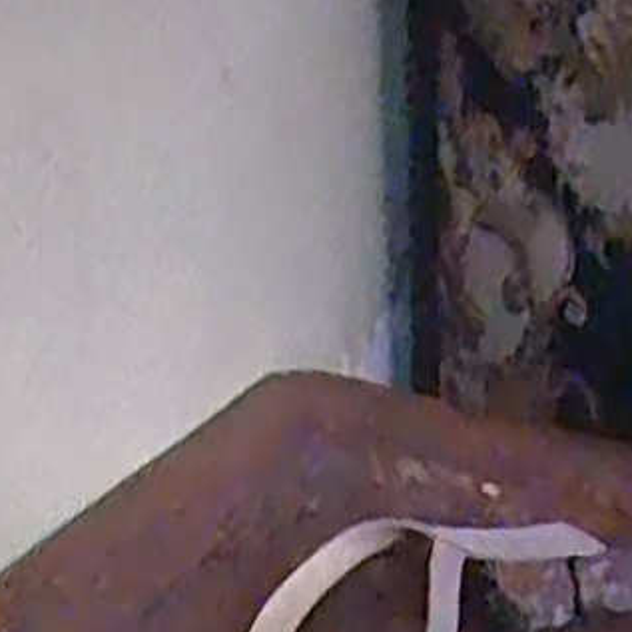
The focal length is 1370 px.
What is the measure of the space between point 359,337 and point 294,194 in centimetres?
9.9

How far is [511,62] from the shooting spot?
2.334ft

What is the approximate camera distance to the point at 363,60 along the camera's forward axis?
2.663 feet

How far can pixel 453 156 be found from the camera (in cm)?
78.0

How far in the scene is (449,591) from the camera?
529 mm

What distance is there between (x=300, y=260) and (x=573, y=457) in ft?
0.917

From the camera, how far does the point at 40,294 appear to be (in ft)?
1.968

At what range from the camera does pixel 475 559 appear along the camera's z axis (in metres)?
0.542

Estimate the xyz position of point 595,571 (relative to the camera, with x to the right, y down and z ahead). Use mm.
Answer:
(111, 102, 538)

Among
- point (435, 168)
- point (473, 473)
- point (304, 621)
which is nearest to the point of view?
point (304, 621)

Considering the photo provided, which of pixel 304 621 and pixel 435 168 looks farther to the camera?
pixel 435 168

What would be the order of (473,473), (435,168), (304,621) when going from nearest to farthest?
1. (304,621)
2. (473,473)
3. (435,168)

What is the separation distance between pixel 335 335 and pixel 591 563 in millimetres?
353

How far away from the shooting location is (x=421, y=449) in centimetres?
65.8

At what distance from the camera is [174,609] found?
1.799 ft

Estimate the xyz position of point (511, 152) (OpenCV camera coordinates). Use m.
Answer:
(0.104, -0.087, 0.731)

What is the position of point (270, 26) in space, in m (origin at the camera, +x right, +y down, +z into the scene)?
(-0.028, -0.175, 0.845)

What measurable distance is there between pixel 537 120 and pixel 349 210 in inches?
6.76

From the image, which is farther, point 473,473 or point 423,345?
point 423,345

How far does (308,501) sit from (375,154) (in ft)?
0.917

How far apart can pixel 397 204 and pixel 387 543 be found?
1.089 feet

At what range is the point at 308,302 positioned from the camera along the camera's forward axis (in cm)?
86.6
